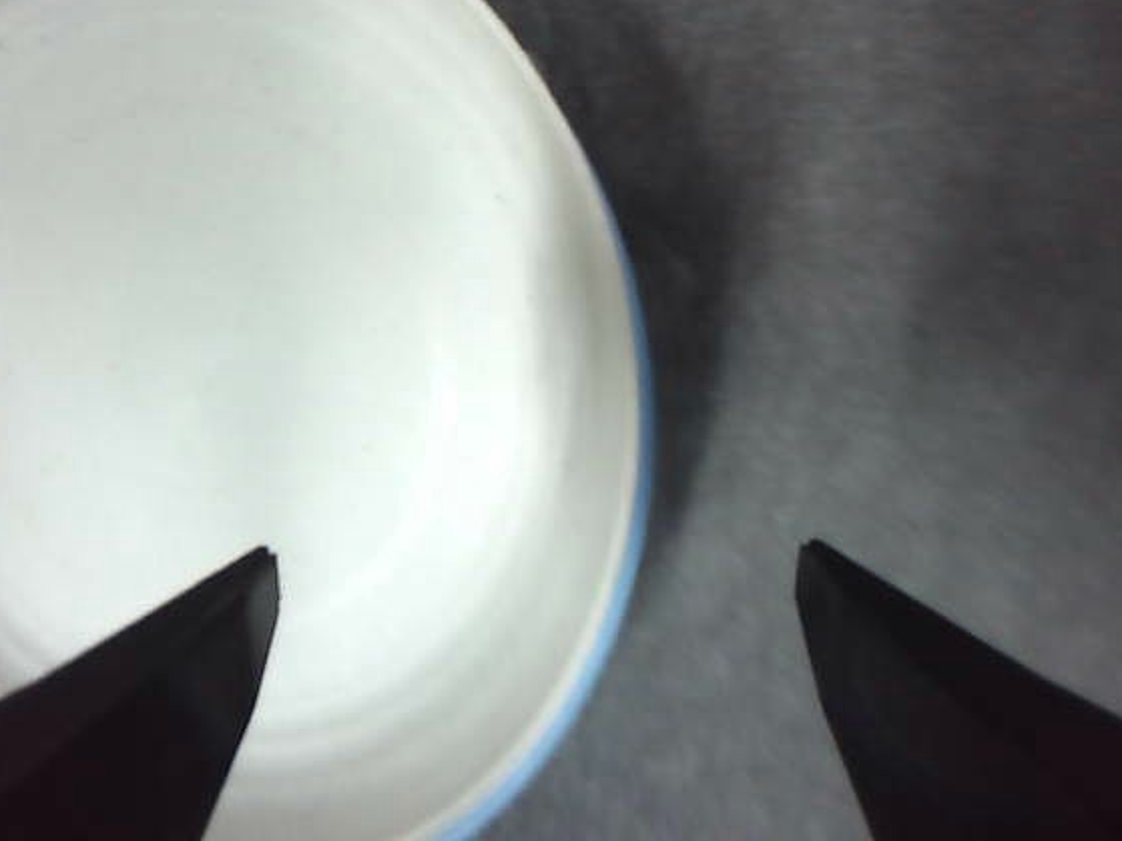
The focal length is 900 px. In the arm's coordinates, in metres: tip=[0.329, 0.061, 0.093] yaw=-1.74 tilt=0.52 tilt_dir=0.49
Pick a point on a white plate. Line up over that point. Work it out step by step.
White plate: at (255, 263)
Where the gripper would land: (616, 530)
Offset right in the picture ≈ -0.085 m
Offset up in the picture ≈ 0.051 m
Picture right, in the arm's axes = (cos(yaw), sin(yaw)) = (cos(-1.74), sin(-1.74)) = (-0.168, -0.986)
Picture up, in the arm's axes = (-sin(yaw), cos(yaw)) = (0.986, -0.168)
Move = offset right · picture right + offset up · picture up = -0.085 · (-0.168, -0.986) + 0.051 · (0.986, -0.168) = (0.065, 0.075) m
Target = tip + move = (0.329, 0.061) + (0.065, 0.075) = (0.394, 0.136) m
Distance to move = √(0.065² + 0.075²) = 0.099 m
Lined up before moving (within 0.02 m)? 0.099 ≥ 0.02, so no
